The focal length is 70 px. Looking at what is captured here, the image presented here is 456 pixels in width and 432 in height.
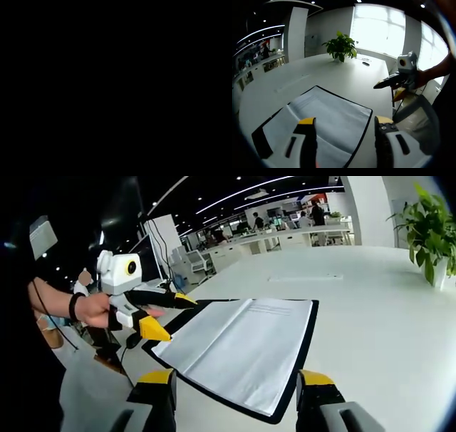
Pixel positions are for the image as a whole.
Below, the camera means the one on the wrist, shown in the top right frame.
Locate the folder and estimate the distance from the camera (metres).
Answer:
(337,119), 0.225 metres

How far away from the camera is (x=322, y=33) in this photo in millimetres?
2437

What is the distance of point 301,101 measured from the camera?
10.22 inches

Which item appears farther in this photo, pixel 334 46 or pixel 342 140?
pixel 334 46

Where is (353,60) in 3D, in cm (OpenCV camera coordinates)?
(12.8, -34.4, 103.3)

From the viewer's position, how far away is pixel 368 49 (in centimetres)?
205.6

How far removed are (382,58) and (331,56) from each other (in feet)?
5.356

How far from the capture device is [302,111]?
0.722ft

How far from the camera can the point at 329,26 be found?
7.194 feet

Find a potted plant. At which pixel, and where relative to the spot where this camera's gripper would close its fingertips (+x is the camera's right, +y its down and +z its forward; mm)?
(340, 47), offset (-55, -448, 601)

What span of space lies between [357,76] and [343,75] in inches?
4.13

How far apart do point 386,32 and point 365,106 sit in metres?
2.410

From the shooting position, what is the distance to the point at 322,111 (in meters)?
0.243

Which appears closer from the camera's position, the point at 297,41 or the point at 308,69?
the point at 308,69

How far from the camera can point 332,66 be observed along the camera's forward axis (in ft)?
2.261

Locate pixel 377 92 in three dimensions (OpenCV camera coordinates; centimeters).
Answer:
(18.6, 5.0, 39.6)

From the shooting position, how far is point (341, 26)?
205.8cm

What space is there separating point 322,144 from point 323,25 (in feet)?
11.363

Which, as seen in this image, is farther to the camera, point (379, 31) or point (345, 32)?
point (345, 32)
